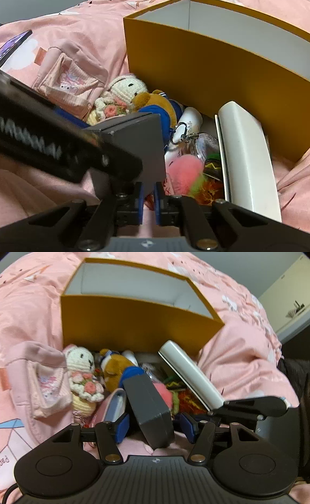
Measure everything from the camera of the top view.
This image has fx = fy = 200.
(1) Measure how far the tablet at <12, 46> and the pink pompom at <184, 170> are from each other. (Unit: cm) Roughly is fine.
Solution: That's roughly 32 cm.
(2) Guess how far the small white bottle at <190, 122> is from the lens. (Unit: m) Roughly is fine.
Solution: The camera is 0.25 m from the small white bottle at <190, 122>.
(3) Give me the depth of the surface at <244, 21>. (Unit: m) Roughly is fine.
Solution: Approximately 0.32 m.
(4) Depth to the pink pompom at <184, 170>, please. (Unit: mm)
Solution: The camera is 200 mm from the pink pompom at <184, 170>.
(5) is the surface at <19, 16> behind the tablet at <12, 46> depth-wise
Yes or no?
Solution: yes
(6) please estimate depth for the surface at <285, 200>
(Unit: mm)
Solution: Maybe 151 mm.
